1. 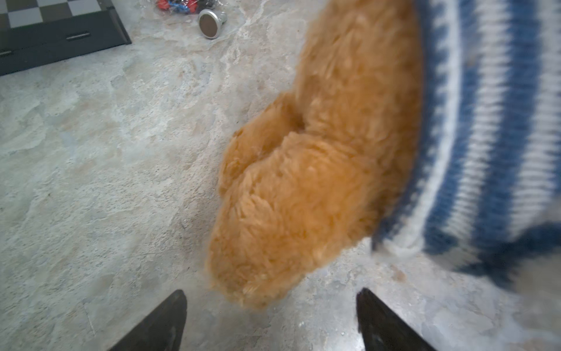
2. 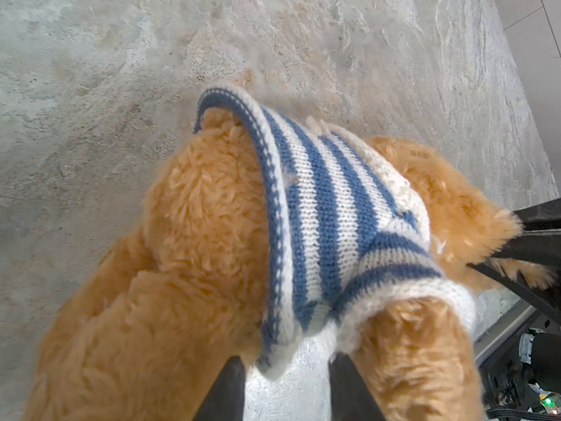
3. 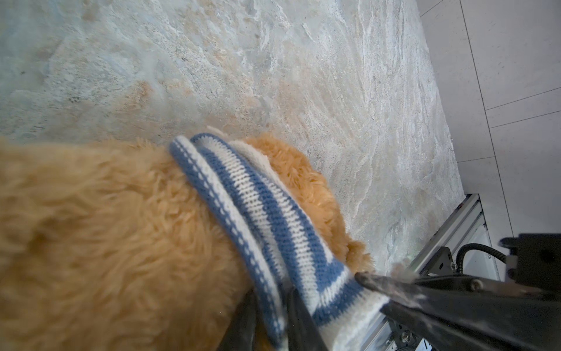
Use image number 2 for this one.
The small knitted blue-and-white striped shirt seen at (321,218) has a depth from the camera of 5.0 in.
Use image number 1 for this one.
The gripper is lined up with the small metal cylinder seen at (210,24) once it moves 3.0 in to the left and 5.9 in up.
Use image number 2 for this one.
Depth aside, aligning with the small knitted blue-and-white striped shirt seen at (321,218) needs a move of 0.6 in to the right and 0.8 in up.
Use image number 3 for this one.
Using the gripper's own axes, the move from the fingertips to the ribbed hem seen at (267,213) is 0.0 in to the left, 1.6 in up and 0.3 in forward.
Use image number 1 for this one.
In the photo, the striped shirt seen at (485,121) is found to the right of the gripper.
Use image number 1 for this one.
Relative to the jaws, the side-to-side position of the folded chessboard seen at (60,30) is 9.0 in to the left.
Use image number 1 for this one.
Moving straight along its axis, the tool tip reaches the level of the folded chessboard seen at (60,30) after 8.2 in.
